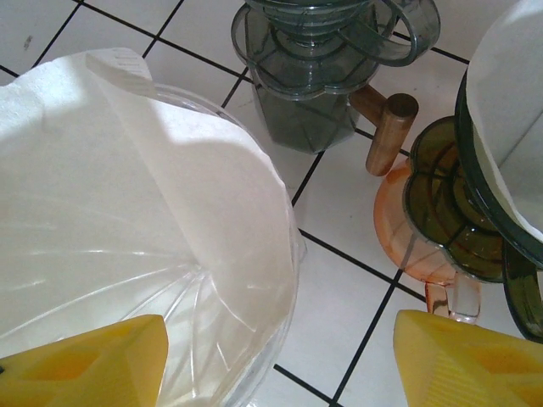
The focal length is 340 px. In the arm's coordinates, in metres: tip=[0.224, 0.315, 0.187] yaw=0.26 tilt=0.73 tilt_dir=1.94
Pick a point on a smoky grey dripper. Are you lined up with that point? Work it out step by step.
Smoky grey dripper: at (314, 76)
Going straight down, the gripper lands at: (301, 307)
Error right in the picture ≈ 0.018 m
Error up in the picture ≈ 0.132 m
Picture right, in the arm's axes = (cos(yaw), sin(yaw)) = (cos(0.26), sin(0.26)) = (0.966, 0.257)
Picture up, in the arm's axes = (-sin(yaw), cos(yaw)) = (-0.257, 0.966)
Move = error right × picture right + error up × picture up = 0.018 × (0.966, 0.257) + 0.132 × (-0.257, 0.966) = (-0.017, 0.132) m
Goal = tip + move = (0.224, 0.315) + (-0.017, 0.132) = (0.207, 0.447) m
Length of the move = √((-0.017)² + 0.132²) = 0.133 m
Lined up (within 0.02 m)? 0.133 ≥ 0.02, so no
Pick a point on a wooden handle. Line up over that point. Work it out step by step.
Wooden handle: at (386, 128)
Going straight down, the gripper lands at: (301, 307)
Error right in the picture ≈ 0.059 m
Error up in the picture ≈ 0.105 m
Picture right, in the arm's axes = (cos(yaw), sin(yaw)) = (cos(0.26), sin(0.26)) = (0.966, 0.257)
Picture up, in the arm's axes = (-sin(yaw), cos(yaw)) = (-0.257, 0.966)
Move = error right × picture right + error up × picture up = 0.059 × (0.966, 0.257) + 0.105 × (-0.257, 0.966) = (0.030, 0.117) m
Goal = tip + move = (0.224, 0.315) + (0.030, 0.117) = (0.254, 0.432) m
Length of the move = √(0.030² + 0.117²) = 0.121 m
Lined up before moving (within 0.02 m)? 0.121 ≥ 0.02, so no
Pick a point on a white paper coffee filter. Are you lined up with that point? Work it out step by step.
White paper coffee filter: at (127, 170)
Going straight down, the gripper lands at: (301, 307)
Error right in the picture ≈ -0.052 m
Error up in the picture ≈ 0.053 m
Picture right, in the arm's axes = (cos(yaw), sin(yaw)) = (cos(0.26), sin(0.26)) = (0.966, 0.257)
Picture up, in the arm's axes = (-sin(yaw), cos(yaw)) = (-0.257, 0.966)
Move = error right × picture right + error up × picture up = -0.052 × (0.966, 0.257) + 0.053 × (-0.257, 0.966) = (-0.064, 0.038) m
Goal = tip + move = (0.224, 0.315) + (-0.064, 0.038) = (0.160, 0.353) m
Length of the move = √((-0.064)² + 0.038²) = 0.074 m
Lined up (within 0.02 m)? 0.074 ≥ 0.02, so no
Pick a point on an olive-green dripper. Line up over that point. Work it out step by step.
Olive-green dripper: at (441, 212)
Going straight down, the gripper lands at: (301, 307)
Error right in the picture ≈ 0.080 m
Error up in the picture ≈ 0.050 m
Picture right, in the arm's axes = (cos(yaw), sin(yaw)) = (cos(0.26), sin(0.26)) = (0.966, 0.257)
Picture up, in the arm's axes = (-sin(yaw), cos(yaw)) = (-0.257, 0.966)
Move = error right × picture right + error up × picture up = 0.080 × (0.966, 0.257) + 0.050 × (-0.257, 0.966) = (0.064, 0.069) m
Goal = tip + move = (0.224, 0.315) + (0.064, 0.069) = (0.288, 0.384) m
Length of the move = √(0.064² + 0.069²) = 0.094 m
Lined up before moving (within 0.02 m)? 0.094 ≥ 0.02, so no
